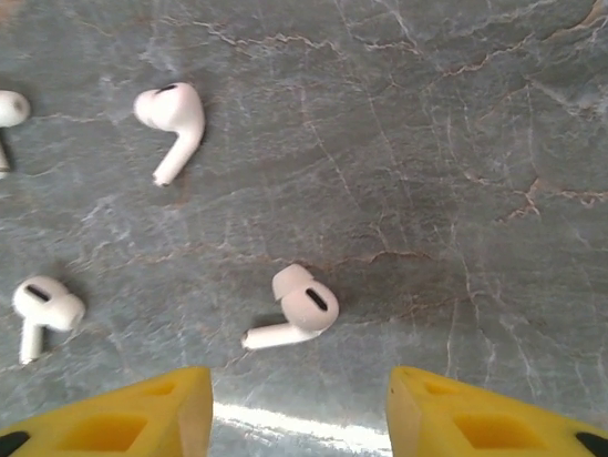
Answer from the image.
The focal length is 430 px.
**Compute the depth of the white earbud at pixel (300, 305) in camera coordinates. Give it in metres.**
0.125

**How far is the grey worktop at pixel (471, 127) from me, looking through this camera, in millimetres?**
125

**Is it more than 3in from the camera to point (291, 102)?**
yep

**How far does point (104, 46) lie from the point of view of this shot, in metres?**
0.149

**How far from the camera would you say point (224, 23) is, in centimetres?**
13.9

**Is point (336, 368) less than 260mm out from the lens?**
yep

